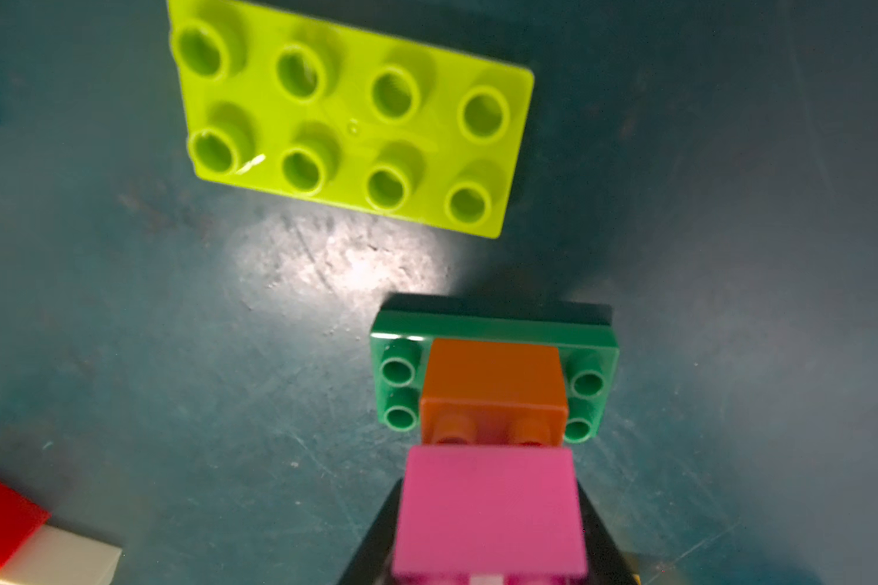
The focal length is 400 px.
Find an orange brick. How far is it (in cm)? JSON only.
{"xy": [493, 395], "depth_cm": 8.4}
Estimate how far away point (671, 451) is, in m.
0.13
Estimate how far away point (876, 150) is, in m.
0.09
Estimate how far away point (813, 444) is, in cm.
12.9
